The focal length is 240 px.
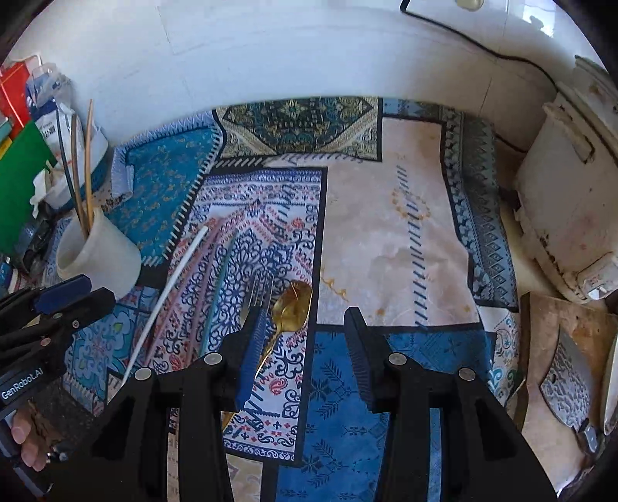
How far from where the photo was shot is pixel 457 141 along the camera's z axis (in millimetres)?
248

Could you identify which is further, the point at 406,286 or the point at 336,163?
the point at 336,163

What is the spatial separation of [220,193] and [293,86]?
179 millimetres

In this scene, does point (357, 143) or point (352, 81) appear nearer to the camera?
point (352, 81)

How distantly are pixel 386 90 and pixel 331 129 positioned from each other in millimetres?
100

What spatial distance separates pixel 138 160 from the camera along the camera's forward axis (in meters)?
0.366

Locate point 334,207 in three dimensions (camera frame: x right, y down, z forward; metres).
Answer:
(0.036, -0.054, 0.262)

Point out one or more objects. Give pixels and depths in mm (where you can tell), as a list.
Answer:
- gold spoon [292,305]: 204 mm
- white rice cooker [572,216]
- black cable [516,58]

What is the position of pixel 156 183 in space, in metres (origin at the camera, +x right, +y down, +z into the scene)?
(-0.235, -0.116, 0.321)

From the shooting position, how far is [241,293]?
0.227m

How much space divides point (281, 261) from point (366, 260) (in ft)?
0.275

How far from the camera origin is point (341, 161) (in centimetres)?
28.8

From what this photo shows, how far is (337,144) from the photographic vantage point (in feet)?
1.028

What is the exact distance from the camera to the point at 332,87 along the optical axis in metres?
0.260

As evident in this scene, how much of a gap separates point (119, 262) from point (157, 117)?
0.911 ft

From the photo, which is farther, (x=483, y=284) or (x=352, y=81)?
(x=352, y=81)

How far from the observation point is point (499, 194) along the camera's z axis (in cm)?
22.5

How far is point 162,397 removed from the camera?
0.061 meters
